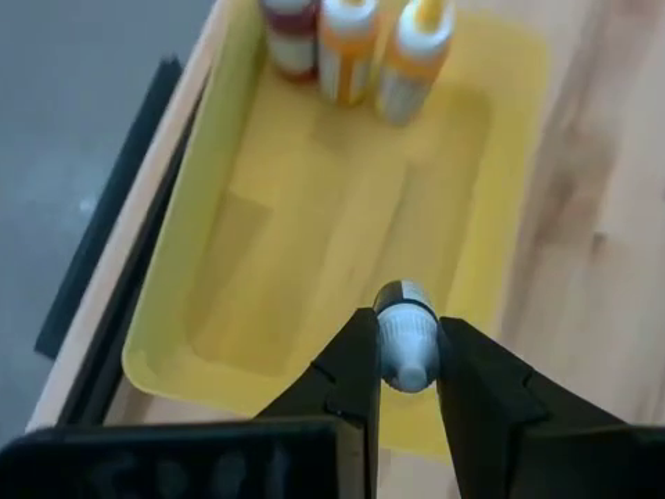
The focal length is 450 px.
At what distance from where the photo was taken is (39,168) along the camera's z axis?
117.0 centimetres

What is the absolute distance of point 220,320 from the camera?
0.30 meters

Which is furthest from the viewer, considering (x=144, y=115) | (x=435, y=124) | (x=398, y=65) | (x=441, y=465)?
(x=144, y=115)

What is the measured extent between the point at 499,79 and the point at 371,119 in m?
0.10

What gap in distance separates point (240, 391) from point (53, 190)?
111.9 cm

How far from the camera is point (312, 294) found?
30.7 centimetres

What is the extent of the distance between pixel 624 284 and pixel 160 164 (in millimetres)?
336

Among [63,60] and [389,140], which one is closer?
[389,140]

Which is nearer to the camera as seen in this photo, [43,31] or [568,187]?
[568,187]

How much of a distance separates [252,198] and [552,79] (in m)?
0.24

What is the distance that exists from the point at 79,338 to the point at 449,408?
275 mm

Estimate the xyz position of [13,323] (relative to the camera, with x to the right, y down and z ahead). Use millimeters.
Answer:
(-763, 178, 1136)

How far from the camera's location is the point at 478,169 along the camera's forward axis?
1.042 feet

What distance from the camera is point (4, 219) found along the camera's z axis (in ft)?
3.80

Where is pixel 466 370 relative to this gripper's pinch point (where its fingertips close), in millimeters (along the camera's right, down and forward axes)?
(4, 1, -31)

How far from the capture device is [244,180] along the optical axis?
0.31 metres

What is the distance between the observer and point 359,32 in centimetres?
23.7

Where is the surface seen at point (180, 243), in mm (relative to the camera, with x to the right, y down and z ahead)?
(-92, -4, 283)

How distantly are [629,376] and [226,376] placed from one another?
11.11 inches

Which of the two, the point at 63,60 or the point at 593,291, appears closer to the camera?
the point at 593,291

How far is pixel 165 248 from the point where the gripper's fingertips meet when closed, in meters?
0.20

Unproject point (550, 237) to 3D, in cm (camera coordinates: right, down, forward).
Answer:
(15.9, -0.9, 31.3)

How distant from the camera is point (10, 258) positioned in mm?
1151

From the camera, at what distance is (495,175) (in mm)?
317

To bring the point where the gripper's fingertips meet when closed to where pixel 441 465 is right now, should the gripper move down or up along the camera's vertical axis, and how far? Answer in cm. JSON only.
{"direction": "down", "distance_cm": 12.6}

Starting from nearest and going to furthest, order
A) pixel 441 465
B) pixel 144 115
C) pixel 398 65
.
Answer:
1. pixel 398 65
2. pixel 441 465
3. pixel 144 115

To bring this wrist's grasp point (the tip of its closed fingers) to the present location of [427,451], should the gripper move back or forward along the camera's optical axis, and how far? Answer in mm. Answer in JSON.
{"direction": "forward", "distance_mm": 132}
